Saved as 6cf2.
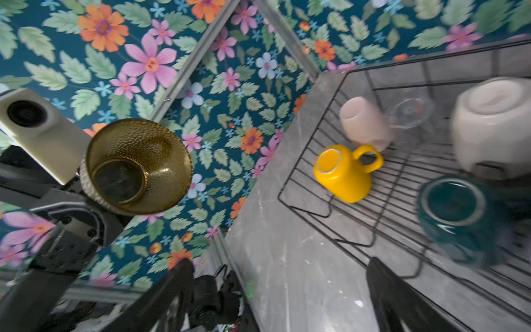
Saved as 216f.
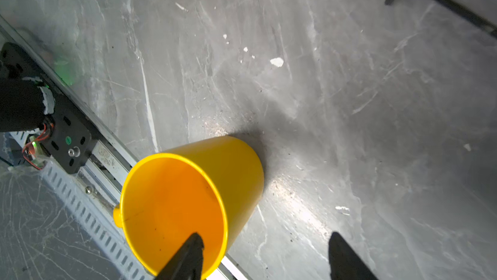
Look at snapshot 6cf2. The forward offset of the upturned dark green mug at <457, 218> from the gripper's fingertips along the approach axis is 0.079 m.
